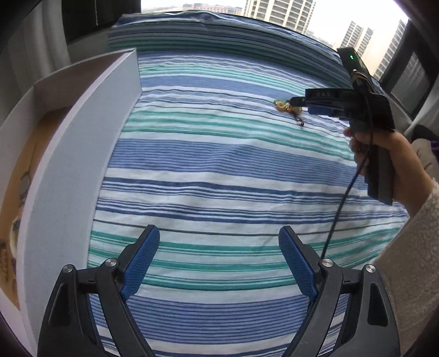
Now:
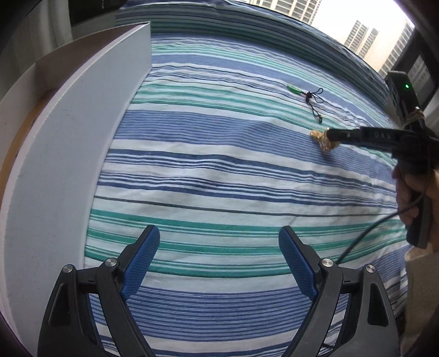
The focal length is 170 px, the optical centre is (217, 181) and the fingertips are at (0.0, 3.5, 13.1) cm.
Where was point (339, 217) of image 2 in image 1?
[319, 234]
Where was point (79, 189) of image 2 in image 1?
[81, 212]
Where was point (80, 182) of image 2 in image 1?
[82, 206]
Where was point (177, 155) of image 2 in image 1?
[163, 182]
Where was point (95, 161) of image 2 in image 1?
[93, 188]
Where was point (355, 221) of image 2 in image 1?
[338, 236]
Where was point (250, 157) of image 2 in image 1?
[229, 182]
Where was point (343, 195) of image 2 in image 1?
[325, 212]
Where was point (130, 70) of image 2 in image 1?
[119, 101]
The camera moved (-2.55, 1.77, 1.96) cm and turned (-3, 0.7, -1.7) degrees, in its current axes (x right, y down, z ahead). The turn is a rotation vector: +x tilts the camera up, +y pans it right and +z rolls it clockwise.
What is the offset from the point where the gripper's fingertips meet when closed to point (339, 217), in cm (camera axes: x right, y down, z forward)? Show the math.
Match in image 1: (319, 234)
Lens distortion: too large to triangulate
Estimated depth ≈ 17.3 cm
Right of the camera ≈ 15.6 cm
Down from the camera ≈ 4.6 cm
From the fingertips = (right, down, depth) − fingertips = (15.6, 4.6, 17.3) − (0.0, 3.5, 13.1) = (15.6, 1.1, 4.2) cm
Between the fingers? no
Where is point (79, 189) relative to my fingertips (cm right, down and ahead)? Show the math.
Match in image 1: (81, 212)
Lens distortion: too large to triangulate
Estimated depth ≈ 11.6 cm
Right of the camera ≈ -12.6 cm
Down from the camera ≈ 0.7 cm
From the fingertips = (right, down, depth) − fingertips = (-12.6, 0.7, 11.6) − (0.0, 3.5, 13.1) = (-12.6, -2.8, -1.5) cm
Between the fingers? no
